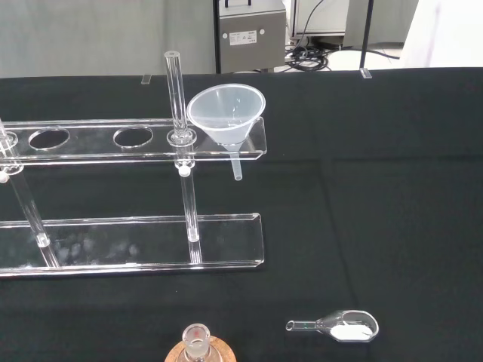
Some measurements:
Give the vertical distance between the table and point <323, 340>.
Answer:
Its height is 0.0 inches.
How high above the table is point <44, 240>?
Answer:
Its height is 1.2 inches.
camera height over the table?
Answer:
The camera is at 19.5 inches.
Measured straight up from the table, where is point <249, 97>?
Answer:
Its height is 8.8 inches.
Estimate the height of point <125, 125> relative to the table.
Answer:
It's 7.2 inches up.
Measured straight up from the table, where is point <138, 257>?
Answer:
It's 0.0 inches up.
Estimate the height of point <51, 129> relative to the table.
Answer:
Its height is 7.4 inches.
